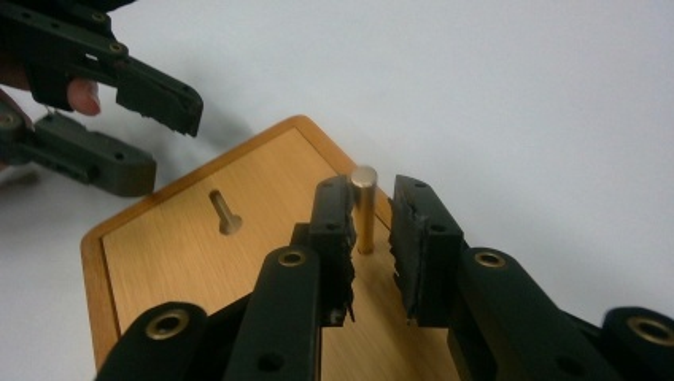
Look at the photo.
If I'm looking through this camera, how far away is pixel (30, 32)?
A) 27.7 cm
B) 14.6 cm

B

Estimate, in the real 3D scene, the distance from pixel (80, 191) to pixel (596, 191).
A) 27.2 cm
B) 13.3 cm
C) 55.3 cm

A

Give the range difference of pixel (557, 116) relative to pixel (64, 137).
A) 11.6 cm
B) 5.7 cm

B

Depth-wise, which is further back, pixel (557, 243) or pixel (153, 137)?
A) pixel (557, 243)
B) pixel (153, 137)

B

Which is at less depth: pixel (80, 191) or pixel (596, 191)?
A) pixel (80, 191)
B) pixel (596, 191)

B

